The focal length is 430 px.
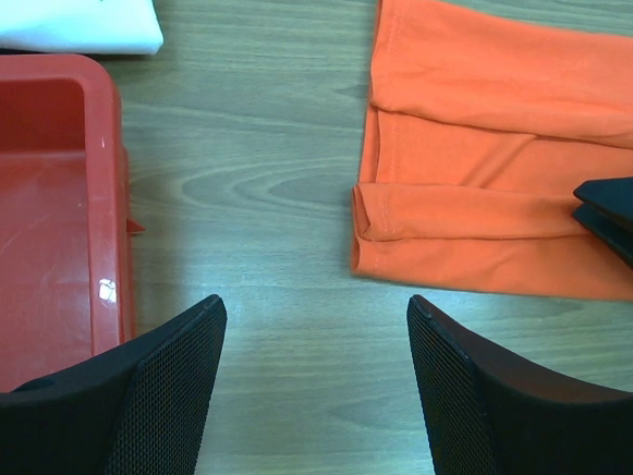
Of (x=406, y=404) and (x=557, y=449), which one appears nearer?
(x=557, y=449)

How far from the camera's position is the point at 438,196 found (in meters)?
0.284

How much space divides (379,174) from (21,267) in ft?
0.763

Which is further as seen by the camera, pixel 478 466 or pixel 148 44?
pixel 148 44

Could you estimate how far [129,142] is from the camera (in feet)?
0.940

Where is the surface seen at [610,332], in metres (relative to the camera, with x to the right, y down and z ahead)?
(0.211, 0.068, 0.293)

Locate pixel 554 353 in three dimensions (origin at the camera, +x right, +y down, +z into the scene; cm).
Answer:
(16.5, 8.1, 28.6)

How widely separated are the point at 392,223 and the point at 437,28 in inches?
6.24

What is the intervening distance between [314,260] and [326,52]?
0.502ft

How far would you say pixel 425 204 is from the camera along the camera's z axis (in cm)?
28.1

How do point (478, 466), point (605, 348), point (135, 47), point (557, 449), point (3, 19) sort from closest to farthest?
point (557, 449) → point (478, 466) → point (3, 19) → point (135, 47) → point (605, 348)

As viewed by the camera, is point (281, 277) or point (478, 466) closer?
point (478, 466)

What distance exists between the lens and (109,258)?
0.195 metres

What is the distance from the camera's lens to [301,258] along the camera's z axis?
0.926 feet

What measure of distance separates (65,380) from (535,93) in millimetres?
348

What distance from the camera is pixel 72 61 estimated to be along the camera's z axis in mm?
212

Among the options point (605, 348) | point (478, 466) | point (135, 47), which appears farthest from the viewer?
point (605, 348)

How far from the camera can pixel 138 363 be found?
88 millimetres

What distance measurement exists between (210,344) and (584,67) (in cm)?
35.6

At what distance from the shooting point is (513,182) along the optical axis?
0.305 metres

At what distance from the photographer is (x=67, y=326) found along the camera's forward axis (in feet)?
0.844

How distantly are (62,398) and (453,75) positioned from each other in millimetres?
322

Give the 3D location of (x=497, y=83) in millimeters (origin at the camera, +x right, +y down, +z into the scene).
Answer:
(136, -116, 317)
